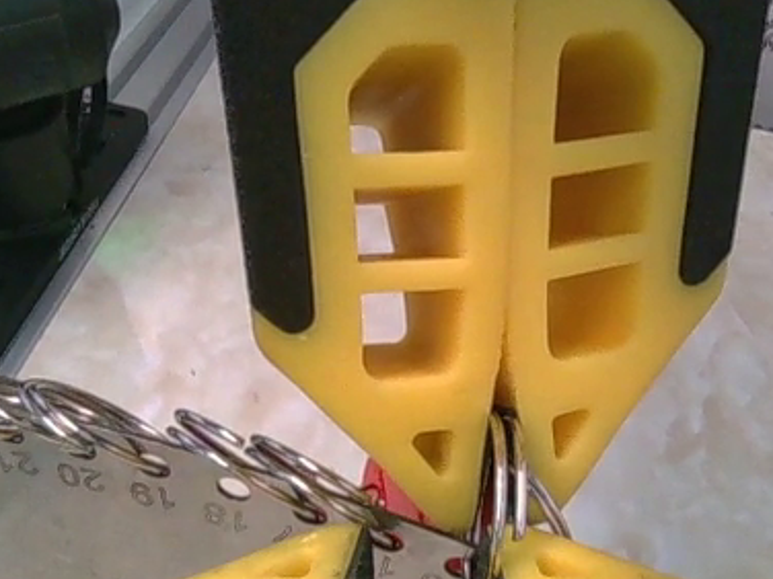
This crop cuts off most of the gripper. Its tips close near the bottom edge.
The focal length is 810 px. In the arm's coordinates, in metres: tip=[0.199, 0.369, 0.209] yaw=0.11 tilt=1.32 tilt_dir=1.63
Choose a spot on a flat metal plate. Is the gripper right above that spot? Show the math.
Flat metal plate: at (75, 510)
Where the gripper would land: (429, 566)
Gap right in the image ≈ -0.046 m
Gap up in the image ≈ 0.014 m
Image right, in the arm's axes = (cos(yaw), sin(yaw)) = (cos(0.11), sin(0.11)) = (0.994, 0.110)
Image up, in the arm's axes = (-sin(yaw), cos(yaw)) = (-0.110, 0.994)
Move = gap right · image right + gap up · image up = -0.046 · (0.994, 0.110) + 0.014 · (-0.110, 0.994) = (-0.047, 0.009) m
New position = tip + move = (0.199, 0.369) + (-0.047, 0.009) = (0.152, 0.378) m
Length of the move = √((-0.047)² + 0.009²) = 0.048 m
Lined up (within 0.02 m)? 0.048 ≥ 0.02, so no
